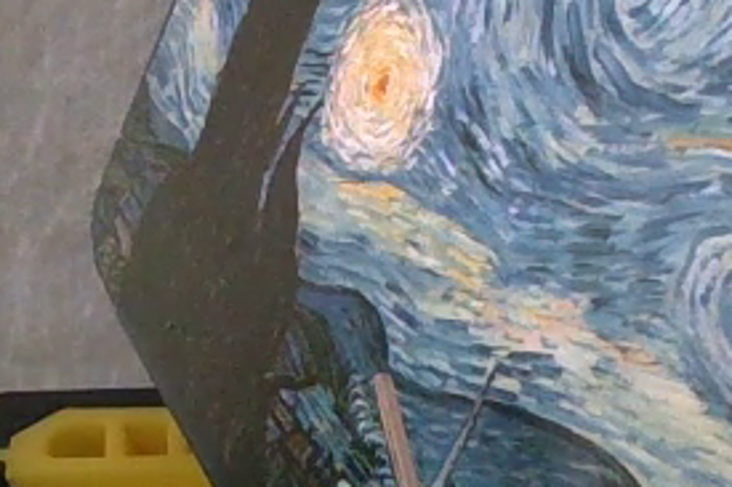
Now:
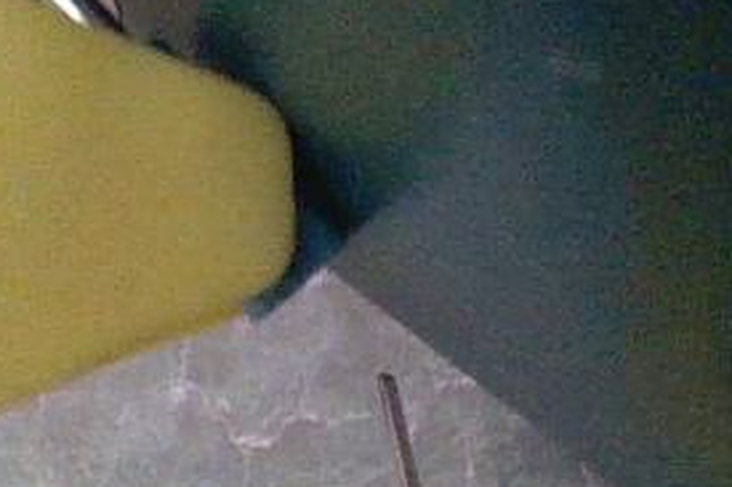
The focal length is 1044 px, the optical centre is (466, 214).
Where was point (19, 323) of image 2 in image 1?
out of view
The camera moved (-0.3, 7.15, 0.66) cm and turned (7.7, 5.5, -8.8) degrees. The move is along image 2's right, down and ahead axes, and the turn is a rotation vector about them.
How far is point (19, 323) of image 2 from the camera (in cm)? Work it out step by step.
Same point in image 1: out of view, so can't triangulate
Depth ≈ 6.8 cm
